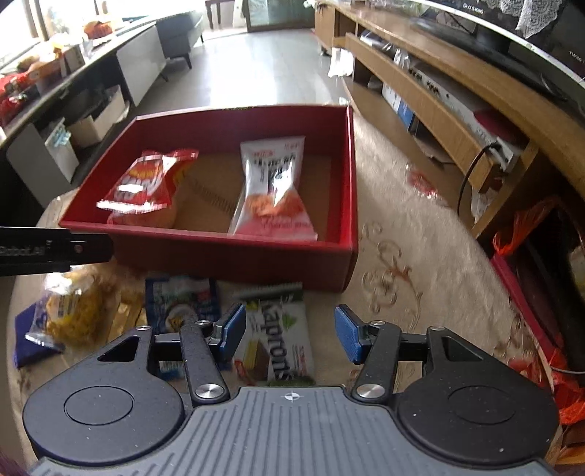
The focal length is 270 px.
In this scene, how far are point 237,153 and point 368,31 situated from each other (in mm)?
637

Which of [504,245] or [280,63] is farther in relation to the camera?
[280,63]

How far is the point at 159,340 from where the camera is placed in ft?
0.275

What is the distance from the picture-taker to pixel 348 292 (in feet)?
0.733

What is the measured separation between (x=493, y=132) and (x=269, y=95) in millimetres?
932

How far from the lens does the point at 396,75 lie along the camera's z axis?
1.456 ft

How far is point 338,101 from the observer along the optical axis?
36.76 inches

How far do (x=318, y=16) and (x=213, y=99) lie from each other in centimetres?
76.5

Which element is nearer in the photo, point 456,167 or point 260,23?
point 456,167

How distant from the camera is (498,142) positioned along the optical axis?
0.891 ft

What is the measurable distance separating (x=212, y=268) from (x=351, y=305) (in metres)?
0.117

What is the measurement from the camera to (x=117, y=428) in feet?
0.124

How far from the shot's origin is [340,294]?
223 millimetres

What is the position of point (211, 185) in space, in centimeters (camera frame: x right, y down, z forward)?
(-9.1, -7.0, 29.5)

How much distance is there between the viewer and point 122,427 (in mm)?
38

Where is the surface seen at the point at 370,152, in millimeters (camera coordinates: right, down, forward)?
(97, -118, 314)

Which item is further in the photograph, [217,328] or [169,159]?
[169,159]
